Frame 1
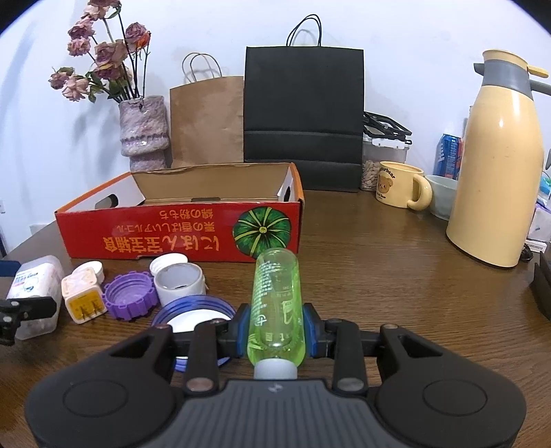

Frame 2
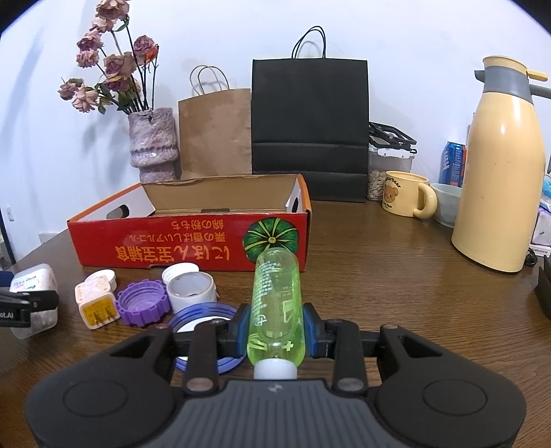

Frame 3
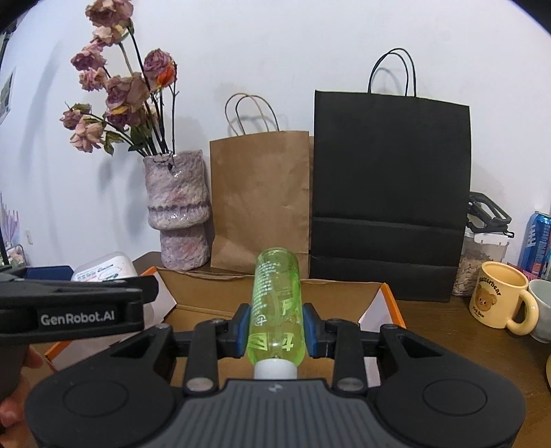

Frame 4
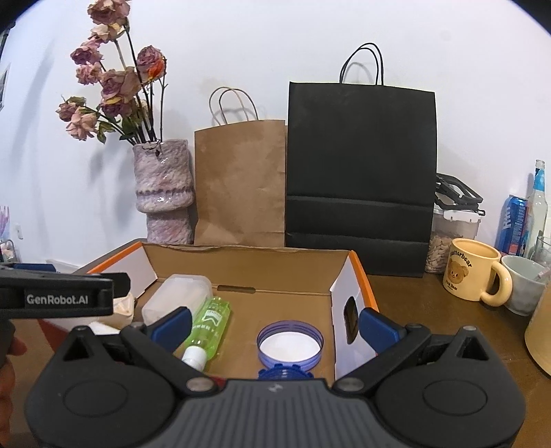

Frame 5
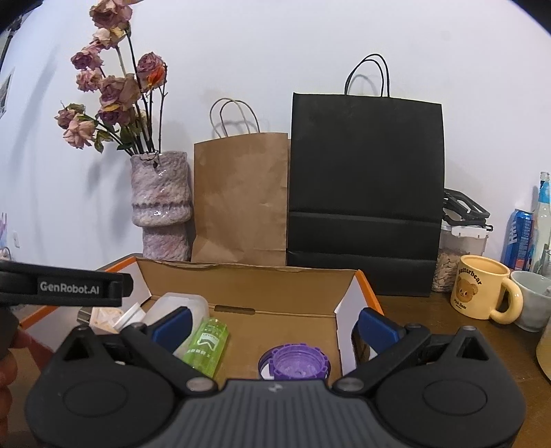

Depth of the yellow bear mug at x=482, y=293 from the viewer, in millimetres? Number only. 285
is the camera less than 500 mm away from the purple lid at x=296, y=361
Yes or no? Yes.
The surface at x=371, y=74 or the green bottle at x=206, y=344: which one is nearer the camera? green bottle at x=206, y=344
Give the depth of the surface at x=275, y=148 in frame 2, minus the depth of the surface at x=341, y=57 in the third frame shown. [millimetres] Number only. 150
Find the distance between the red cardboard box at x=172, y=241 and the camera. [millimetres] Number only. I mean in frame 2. 275
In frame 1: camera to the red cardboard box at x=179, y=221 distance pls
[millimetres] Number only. 255
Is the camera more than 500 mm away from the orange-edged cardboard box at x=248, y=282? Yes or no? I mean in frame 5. No.
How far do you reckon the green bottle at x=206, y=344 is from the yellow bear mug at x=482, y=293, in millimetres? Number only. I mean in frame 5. 379
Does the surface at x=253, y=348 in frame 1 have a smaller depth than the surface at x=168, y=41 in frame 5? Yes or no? Yes.
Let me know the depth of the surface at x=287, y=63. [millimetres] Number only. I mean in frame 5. 436
